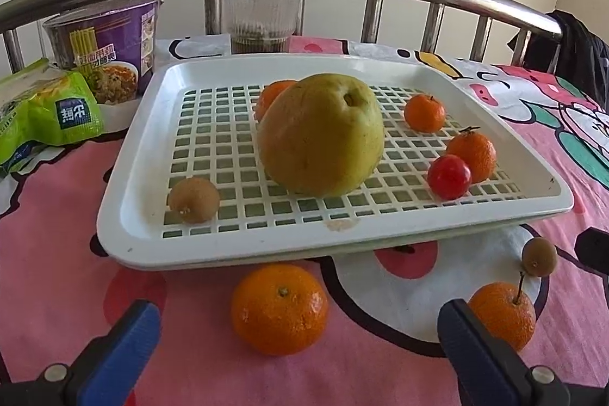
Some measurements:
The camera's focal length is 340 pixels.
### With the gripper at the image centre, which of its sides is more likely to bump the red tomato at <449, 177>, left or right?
right

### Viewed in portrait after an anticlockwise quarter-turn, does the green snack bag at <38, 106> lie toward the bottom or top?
bottom

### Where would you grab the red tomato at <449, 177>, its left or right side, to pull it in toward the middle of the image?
left

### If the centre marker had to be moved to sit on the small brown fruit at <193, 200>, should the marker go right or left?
left

